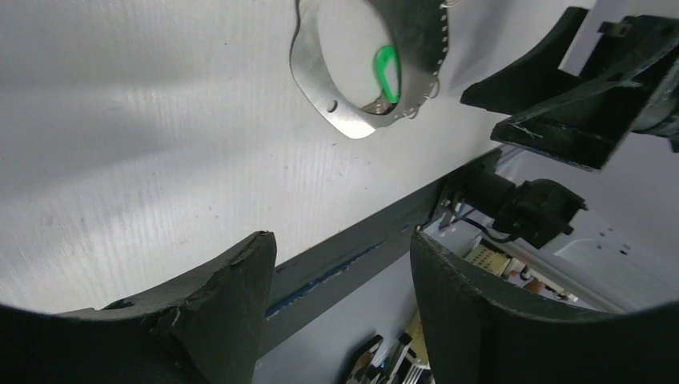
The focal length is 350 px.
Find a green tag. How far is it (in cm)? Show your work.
Pixel: (387, 63)
Opposite edges: (384, 46), (391, 103)
Size in pixels = √((391 - 384)² + (103 - 46)²) = 57 px
Real size ≈ 4.5 cm
Depth = focal length · real size / size in pixels = 350 · 4.5 / 57 = 27.6 cm
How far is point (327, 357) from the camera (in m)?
0.500
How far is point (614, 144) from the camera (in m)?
0.241
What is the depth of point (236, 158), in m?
0.198
